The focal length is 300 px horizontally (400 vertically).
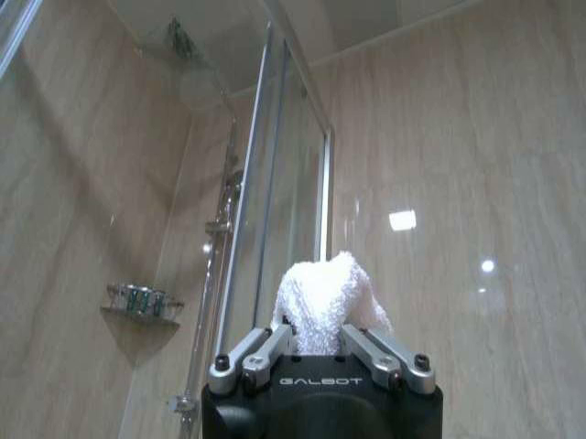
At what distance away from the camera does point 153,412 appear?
3.766ft

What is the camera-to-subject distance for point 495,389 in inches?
29.60

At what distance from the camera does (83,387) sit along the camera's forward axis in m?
1.086

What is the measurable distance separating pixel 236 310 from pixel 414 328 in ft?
1.771

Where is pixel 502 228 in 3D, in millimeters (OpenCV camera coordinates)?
(602, 4, 865)

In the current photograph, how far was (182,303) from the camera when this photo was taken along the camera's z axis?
1.282 m

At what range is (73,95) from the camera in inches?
45.05

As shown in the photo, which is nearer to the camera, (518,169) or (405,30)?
(518,169)

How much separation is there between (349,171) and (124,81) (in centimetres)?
106.7

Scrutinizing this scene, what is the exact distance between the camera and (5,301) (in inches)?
36.16

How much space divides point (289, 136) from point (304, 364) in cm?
85.1

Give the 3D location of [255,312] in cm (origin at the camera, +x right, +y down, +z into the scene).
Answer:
(-9.2, 14.8, 68.1)

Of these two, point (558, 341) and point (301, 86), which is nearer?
point (558, 341)

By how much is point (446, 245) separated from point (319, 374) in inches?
35.55

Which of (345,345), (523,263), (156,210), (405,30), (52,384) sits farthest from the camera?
(156,210)

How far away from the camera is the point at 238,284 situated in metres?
0.658

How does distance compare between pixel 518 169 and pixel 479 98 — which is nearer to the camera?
pixel 518 169

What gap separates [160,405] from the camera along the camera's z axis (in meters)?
1.147

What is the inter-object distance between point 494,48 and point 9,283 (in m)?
1.734

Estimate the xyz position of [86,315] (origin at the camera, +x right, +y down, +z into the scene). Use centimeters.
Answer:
(-79.4, 25.2, 111.7)

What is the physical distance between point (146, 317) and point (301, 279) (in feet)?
4.055

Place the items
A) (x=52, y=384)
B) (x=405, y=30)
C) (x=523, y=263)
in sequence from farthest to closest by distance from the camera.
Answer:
(x=405, y=30), (x=52, y=384), (x=523, y=263)

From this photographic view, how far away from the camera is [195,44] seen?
4.696ft
